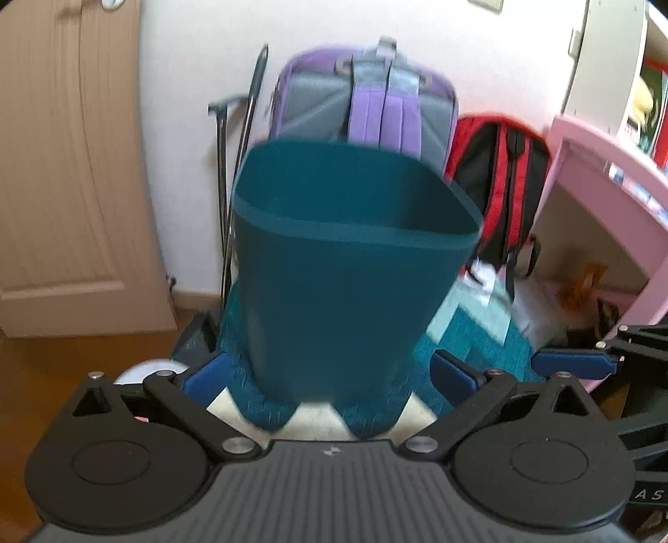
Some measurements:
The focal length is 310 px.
Input: I need the width of the teal trash bin. Roughly is fine. Spell it out.
Output: nineteen centimetres
Input: Nearer to camera: the teal trash bin, or the purple backpack?
Output: the teal trash bin
Input: What depth does the camera see the patterned rug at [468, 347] at? Roughly is fine. Spell it out.
Output: fifty-four centimetres
